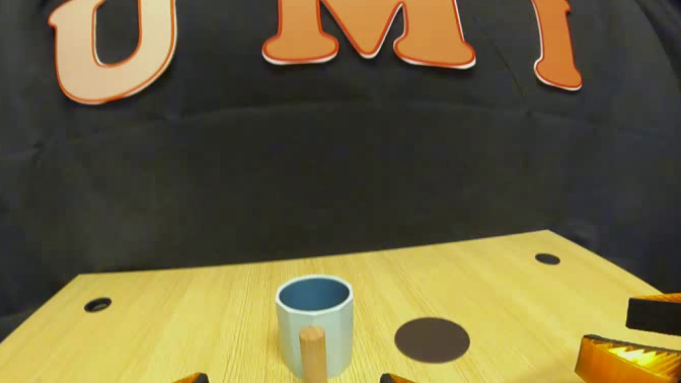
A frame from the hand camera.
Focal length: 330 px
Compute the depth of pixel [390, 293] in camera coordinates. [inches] 17.2 inches.
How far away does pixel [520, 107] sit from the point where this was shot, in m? 0.574 meters.
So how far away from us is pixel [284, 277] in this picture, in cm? It's roughly 49.4 centimeters from the lens.
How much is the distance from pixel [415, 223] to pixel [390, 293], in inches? They're about 7.5 inches apart.
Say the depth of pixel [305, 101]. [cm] Maybe 49.8 centimeters.
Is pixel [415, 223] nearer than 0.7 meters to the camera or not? yes
